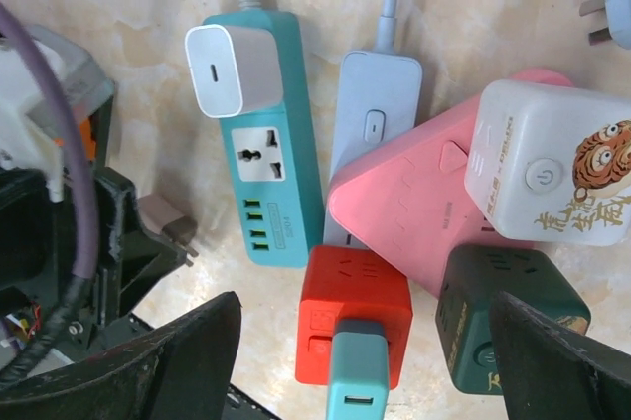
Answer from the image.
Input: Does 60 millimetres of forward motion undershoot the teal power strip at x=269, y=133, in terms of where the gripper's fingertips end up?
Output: yes
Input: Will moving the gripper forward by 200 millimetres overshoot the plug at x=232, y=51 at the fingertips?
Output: yes
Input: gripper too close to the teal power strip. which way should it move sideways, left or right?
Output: right
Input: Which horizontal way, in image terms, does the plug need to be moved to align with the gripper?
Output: right
